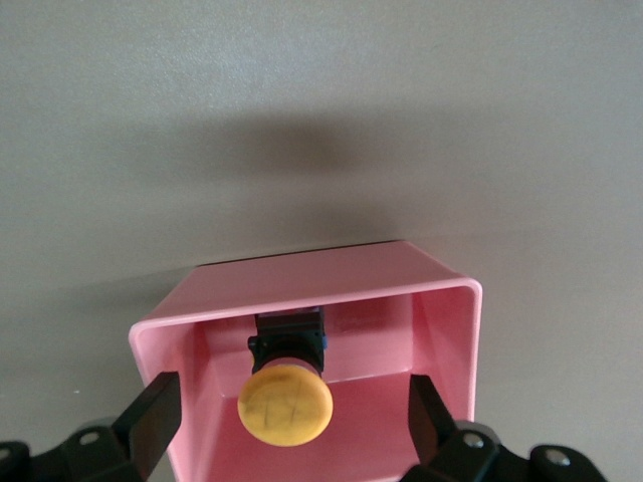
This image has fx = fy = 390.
Input: gripper to the pink bin seen at x=441, y=301 move?? left right up down fwd back
I need it in mm. Reply in plain English.
Output: 71 mm right, 26 mm up and 36 mm forward, relative to the hand.
Input: Lateral shift needed to align the end effector with the yellow button seen at x=285, y=403, in mm? Tell me briefly.
Output: Around 4 mm left.
